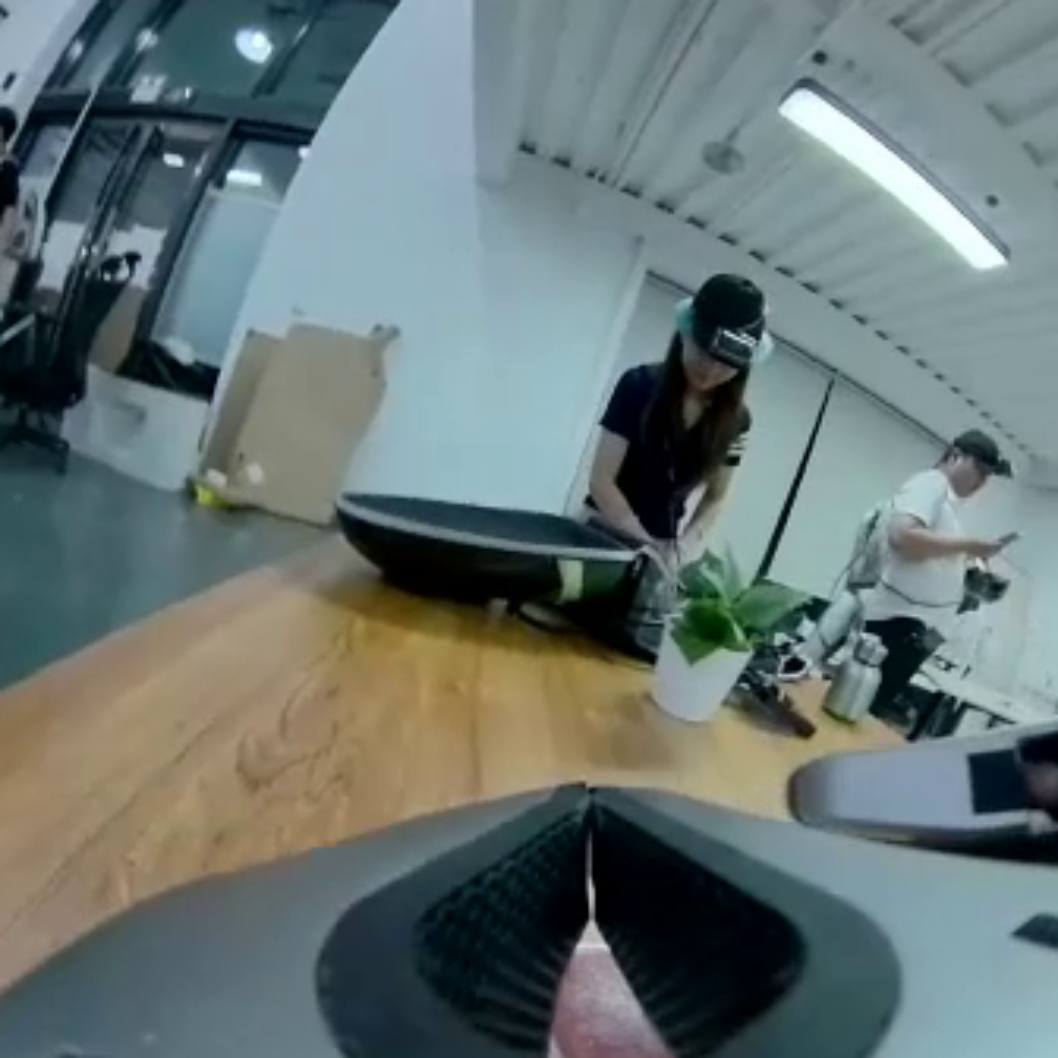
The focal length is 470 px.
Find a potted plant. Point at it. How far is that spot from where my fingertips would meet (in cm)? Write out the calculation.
Where the fingertips would meet: pixel (621, 766), depth ≈ 11.0 cm
Potted plant: pixel (719, 621), depth ≈ 48.7 cm
Ahead = object depth - fingertip depth = 48.7 - 11.0 = 37.7 cm
Right of the fingertips ≈ 13.0 cm
Down from the fingertips ≈ 2.5 cm
Distance = sqrt(ahead^2 + right^2 + down^2) = sqrt(37.7^2 + 13.0^2 + 2.5^2) = 40.0 cm
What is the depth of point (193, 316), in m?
2.64
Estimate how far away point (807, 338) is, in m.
3.23
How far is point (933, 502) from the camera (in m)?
1.67
